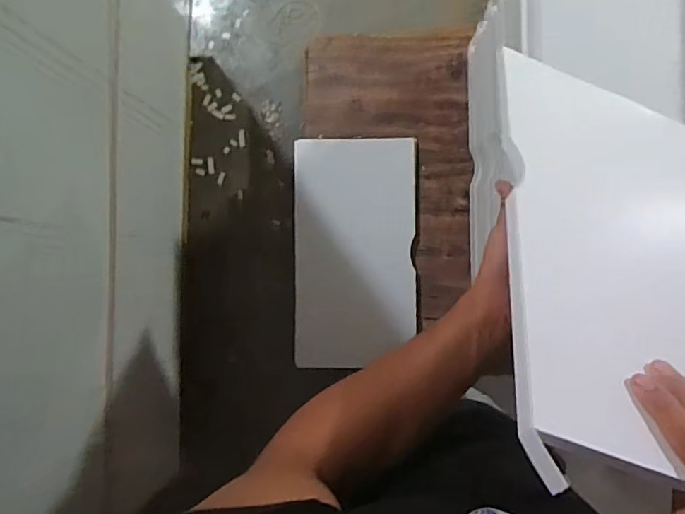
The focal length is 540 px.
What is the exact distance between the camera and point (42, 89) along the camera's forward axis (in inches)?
35.31

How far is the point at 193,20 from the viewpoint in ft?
5.033

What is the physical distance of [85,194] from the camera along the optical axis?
96.9 centimetres

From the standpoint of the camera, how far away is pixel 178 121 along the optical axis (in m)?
1.350

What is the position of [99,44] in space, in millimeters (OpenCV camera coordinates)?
(-465, -405, 1043)

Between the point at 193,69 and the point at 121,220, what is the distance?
0.599 meters

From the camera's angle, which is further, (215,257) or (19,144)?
(215,257)

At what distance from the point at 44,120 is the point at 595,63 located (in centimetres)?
87.1

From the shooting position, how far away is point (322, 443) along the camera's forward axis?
0.456m

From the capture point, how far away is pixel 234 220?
1.499 m

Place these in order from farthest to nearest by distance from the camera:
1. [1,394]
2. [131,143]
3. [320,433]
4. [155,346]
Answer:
[155,346], [131,143], [1,394], [320,433]

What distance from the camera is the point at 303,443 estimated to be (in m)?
0.453

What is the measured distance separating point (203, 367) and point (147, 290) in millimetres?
302

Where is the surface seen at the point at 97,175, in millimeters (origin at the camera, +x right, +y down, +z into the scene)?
(-454, -151, 1013)

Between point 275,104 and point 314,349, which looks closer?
point 314,349

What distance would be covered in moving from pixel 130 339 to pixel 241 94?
0.722 meters

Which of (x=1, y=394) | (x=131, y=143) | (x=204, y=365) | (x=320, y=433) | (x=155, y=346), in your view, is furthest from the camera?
(x=204, y=365)

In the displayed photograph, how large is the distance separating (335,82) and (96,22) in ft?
1.781

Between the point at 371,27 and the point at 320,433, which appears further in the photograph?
the point at 371,27

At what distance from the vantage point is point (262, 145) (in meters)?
1.502

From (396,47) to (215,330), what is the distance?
87.9 cm

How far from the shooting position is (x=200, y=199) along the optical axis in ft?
4.857

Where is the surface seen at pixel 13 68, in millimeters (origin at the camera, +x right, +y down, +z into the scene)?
(-500, -286, 834)
